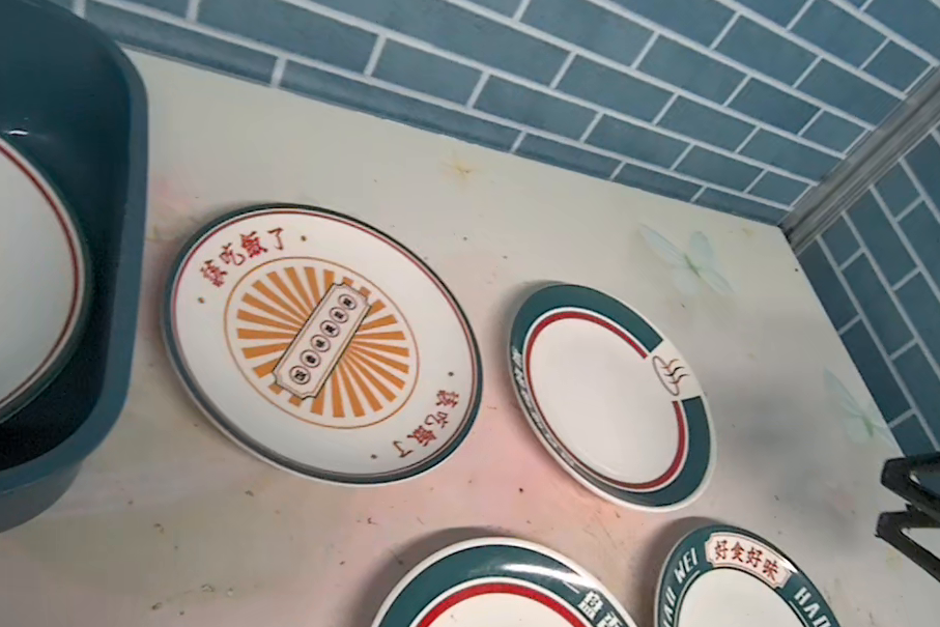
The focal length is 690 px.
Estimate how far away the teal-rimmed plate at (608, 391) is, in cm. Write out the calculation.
Real span: about 18.3 cm
Edge pixels: (519, 305), (702, 488)
Apparent span = sqrt((702 - 519)^2 + (488 - 305)^2) = 259 px
Distance from the camera = focal length * real span / apparent span = 690 * 18.3 / 259 = 48.8 cm
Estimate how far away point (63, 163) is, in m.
0.363
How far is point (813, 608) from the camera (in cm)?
51.1
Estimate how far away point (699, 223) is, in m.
0.750
